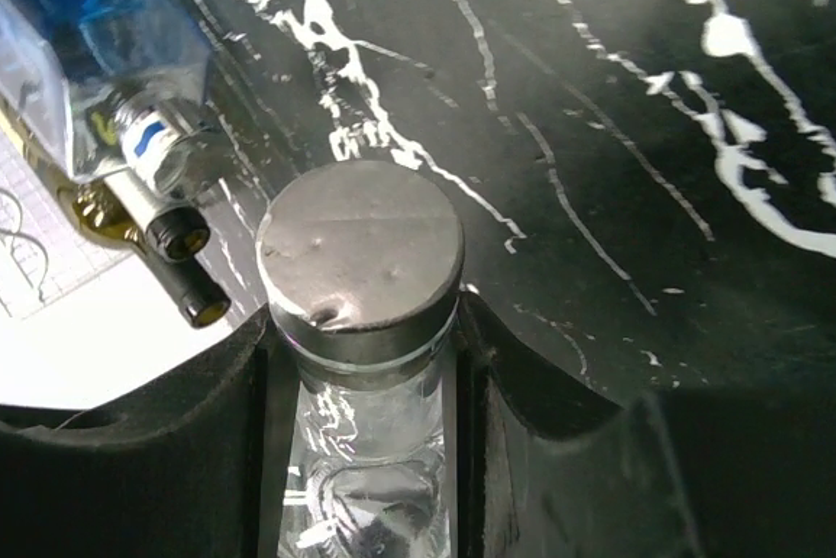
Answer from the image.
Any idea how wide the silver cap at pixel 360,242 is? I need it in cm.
roughly 3.0 cm
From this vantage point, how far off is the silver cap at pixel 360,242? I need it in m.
roughly 0.098 m
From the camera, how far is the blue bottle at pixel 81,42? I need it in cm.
roughly 22.8 cm
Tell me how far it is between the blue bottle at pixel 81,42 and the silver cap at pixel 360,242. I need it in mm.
roughly 185 mm
